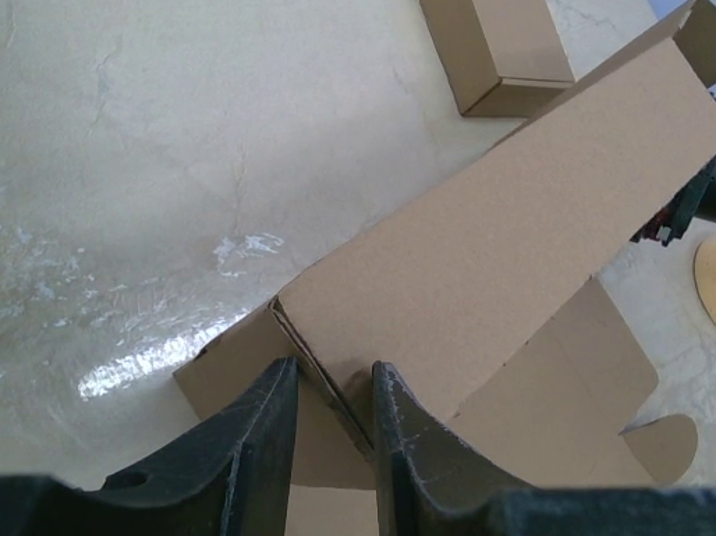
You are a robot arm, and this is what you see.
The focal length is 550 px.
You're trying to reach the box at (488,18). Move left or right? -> Right.
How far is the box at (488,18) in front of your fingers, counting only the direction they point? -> 35.9 centimetres.
